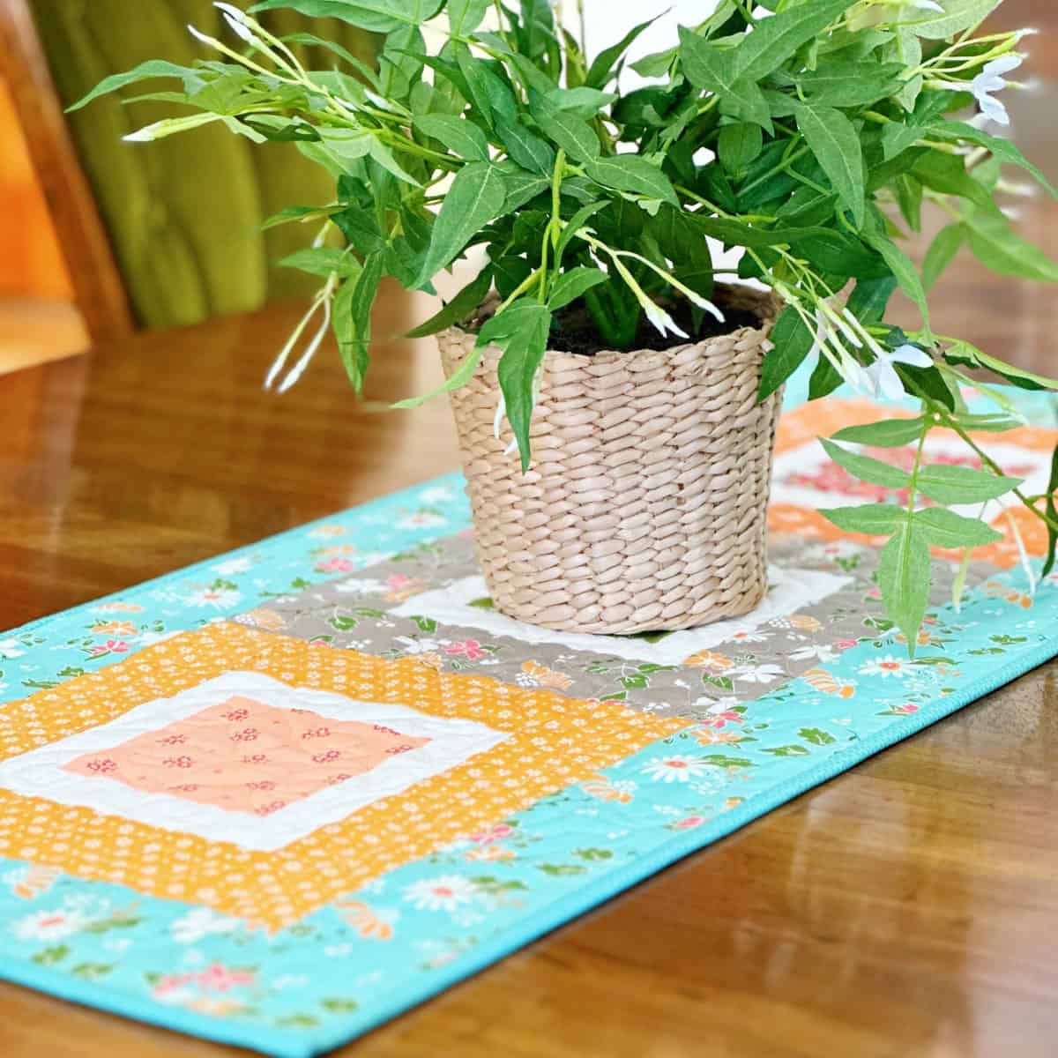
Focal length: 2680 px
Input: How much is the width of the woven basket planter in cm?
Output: 15 cm
